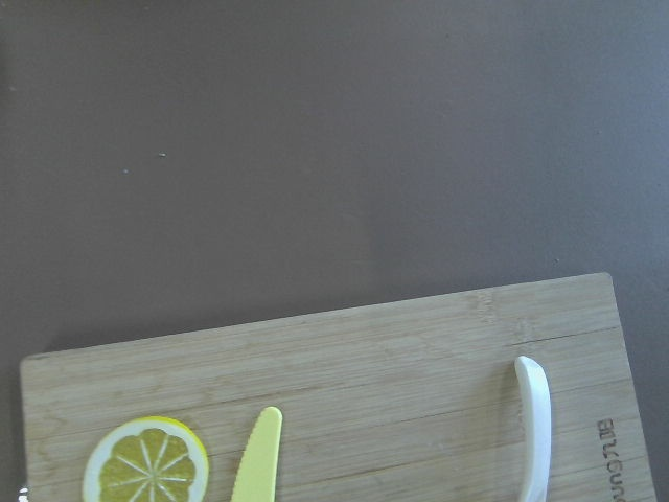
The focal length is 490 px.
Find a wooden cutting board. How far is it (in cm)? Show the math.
Position in the image: (398, 397)
Edge pixels: (26, 428), (632, 386)
Size in pixels = sqrt((632 - 26)^2 + (428 - 386)^2) = 607 px
Actual size: about 32.9 cm
Depth = focal length * actual size / size in pixels = 490 * 32.9 / 607 = 26.6 cm
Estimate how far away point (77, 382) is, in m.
0.241
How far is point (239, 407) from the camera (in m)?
0.251
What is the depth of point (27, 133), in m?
0.271
